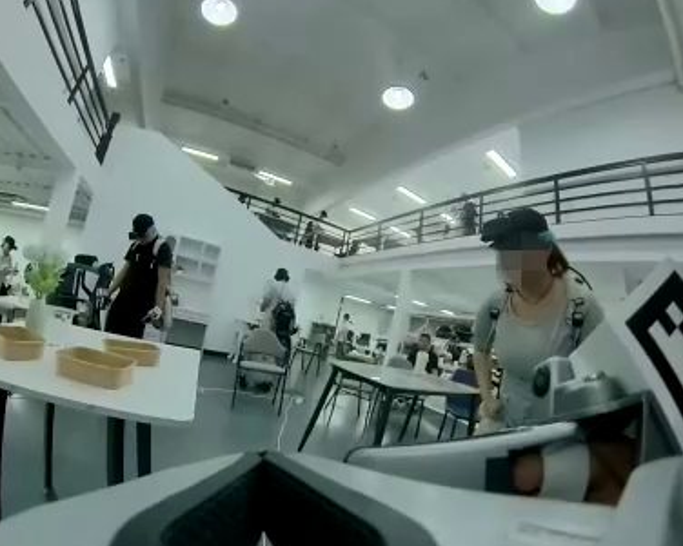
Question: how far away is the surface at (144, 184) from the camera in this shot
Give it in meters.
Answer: Approx. 3.67 m

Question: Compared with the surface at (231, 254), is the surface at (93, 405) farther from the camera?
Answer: No

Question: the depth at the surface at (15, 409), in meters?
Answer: Approx. 0.75 m

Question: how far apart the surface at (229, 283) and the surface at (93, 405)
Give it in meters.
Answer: Approx. 4.28 m

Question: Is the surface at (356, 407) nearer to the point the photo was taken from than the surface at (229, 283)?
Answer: Yes

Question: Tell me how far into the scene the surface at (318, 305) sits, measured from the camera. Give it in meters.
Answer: Approx. 5.74 m

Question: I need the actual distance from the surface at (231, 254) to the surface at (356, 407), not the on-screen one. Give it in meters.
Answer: Approx. 3.11 m

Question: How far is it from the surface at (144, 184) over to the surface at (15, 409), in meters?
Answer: Approx. 3.92 m

